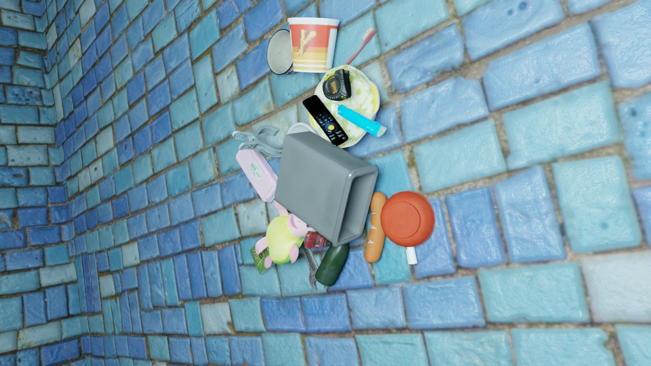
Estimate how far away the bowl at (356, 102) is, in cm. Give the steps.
Edge pixels: (361, 71), (322, 137)
True size parallel to the image plane ≈ 18.1 cm
Size in the image = √((361 - 322)² + (137 - 71)²) = 77 px
Focal length ≈ 470 px
Depth = focal length · true size / size in the image = 470 · 18.1 / 77 = 110.5 cm
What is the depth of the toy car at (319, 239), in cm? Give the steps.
Edge pixels: (303, 244), (331, 243)
True size parallel to the image plane ≈ 6.9 cm
Size in the image = √((331 - 303)² + (244 - 243)²) = 28 px
Depth = focal length · true size / size in the image = 470 · 6.9 / 28 = 115.8 cm
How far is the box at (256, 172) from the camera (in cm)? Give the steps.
Edge pixels: (240, 149), (273, 200)
True size parallel to the image plane ≈ 17.6 cm
Size in the image = √((273 - 240)² + (200 - 149)²) = 61 px
Depth = focal length · true size / size in the image = 470 · 17.6 / 61 = 135.6 cm
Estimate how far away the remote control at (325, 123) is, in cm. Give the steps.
Edge pixels: (308, 97), (342, 143)
True size parallel to the image plane ≈ 13.4 cm
Size in the image = √((342 - 308)² + (143 - 97)²) = 57 px
Depth = focal length · true size / size in the image = 470 · 13.4 / 57 = 110.5 cm
